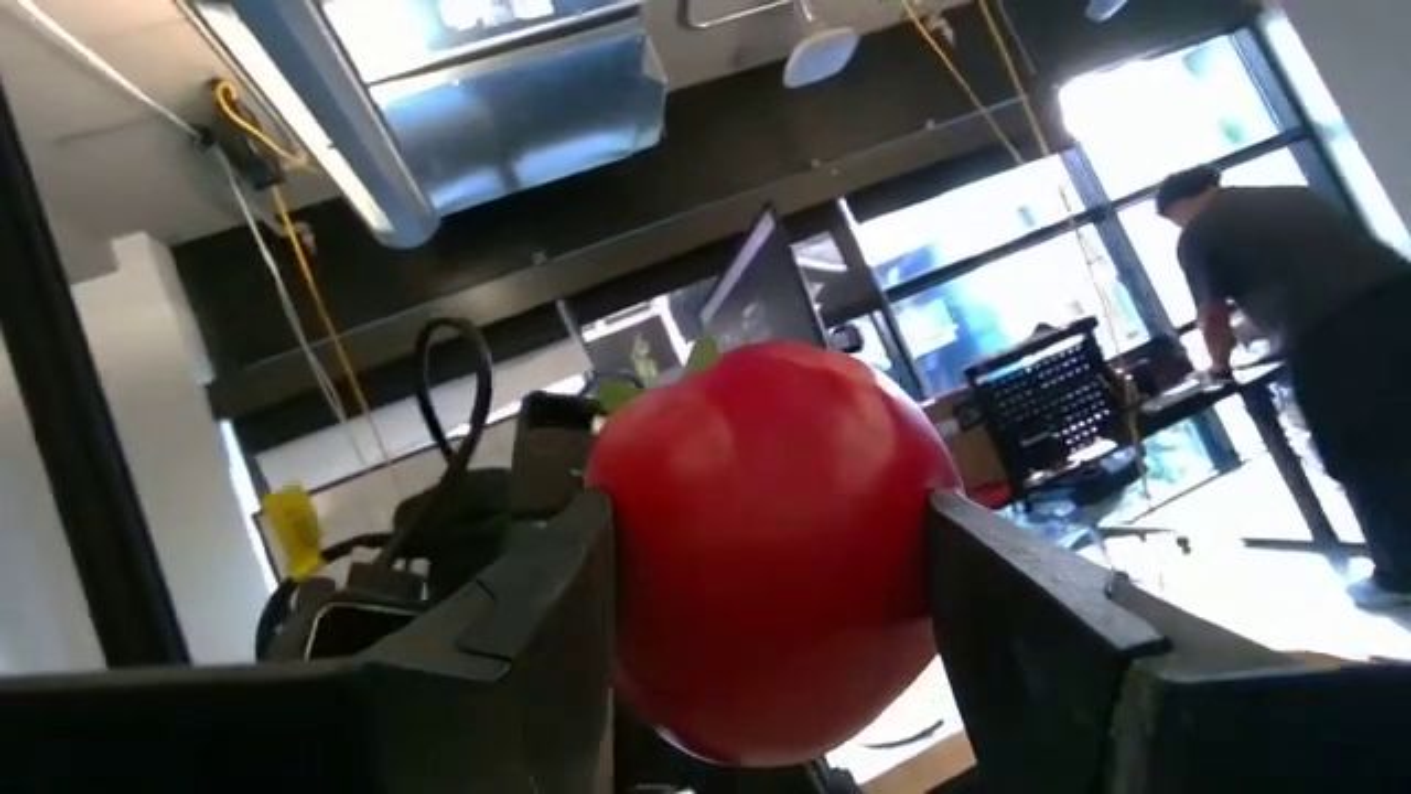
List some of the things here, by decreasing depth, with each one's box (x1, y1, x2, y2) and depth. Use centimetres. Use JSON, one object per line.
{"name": "black computer monitor", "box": [584, 313, 683, 384], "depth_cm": 373.3}
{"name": "black desk", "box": [1138, 364, 1362, 551], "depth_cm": 252.2}
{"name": "metal ventilation duct", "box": [192, 0, 666, 247], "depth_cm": 245.7}
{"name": "black mesh office chair", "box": [966, 318, 1164, 547], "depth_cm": 234.3}
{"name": "black computer monitor", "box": [701, 207, 827, 351], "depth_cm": 112.1}

